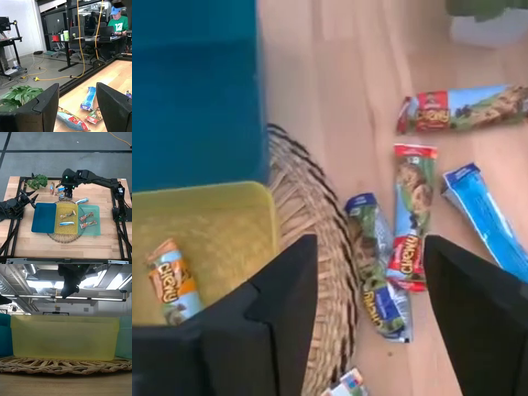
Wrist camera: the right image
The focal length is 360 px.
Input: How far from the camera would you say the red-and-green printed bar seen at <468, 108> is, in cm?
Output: 32.7cm
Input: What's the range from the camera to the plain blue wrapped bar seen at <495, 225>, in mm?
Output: 308mm
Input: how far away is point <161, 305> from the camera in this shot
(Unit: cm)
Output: 29.3cm
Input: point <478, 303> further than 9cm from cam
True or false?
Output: False
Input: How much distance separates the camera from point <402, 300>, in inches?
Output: 11.9in
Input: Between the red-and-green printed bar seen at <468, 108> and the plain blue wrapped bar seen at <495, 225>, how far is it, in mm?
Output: 109mm
